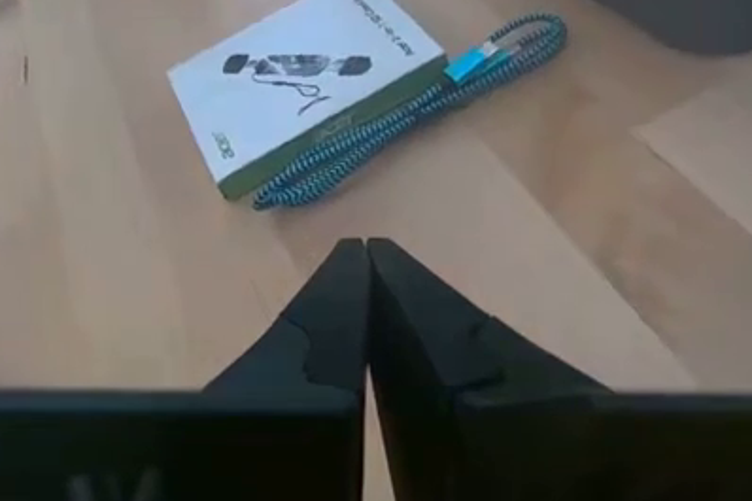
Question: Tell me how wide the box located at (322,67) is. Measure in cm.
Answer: About 11.6cm

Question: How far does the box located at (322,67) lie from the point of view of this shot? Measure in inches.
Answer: About 11.4in

